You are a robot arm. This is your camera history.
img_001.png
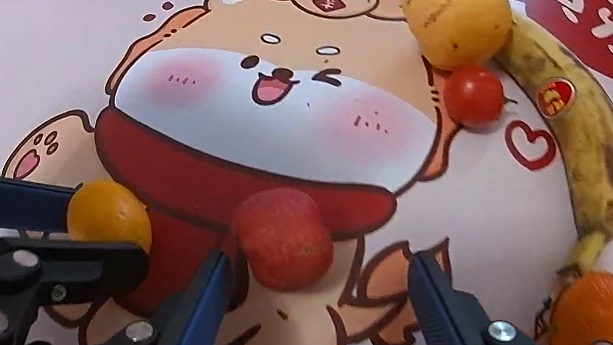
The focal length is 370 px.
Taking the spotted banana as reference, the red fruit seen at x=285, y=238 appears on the left side in the photo.
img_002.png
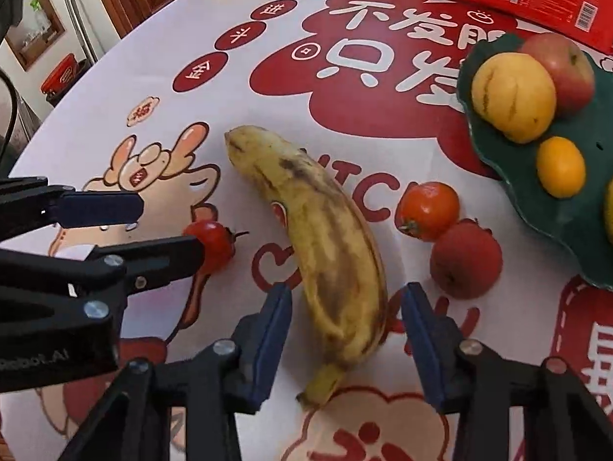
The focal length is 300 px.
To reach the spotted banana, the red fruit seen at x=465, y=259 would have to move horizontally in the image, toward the left.
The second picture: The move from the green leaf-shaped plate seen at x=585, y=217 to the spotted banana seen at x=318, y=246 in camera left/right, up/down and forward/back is 154mm left, 10mm down and 20mm back.
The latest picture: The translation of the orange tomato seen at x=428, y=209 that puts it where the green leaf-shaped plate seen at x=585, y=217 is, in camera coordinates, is 106mm right, 4mm down and 4mm forward.
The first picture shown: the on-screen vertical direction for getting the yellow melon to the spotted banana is down
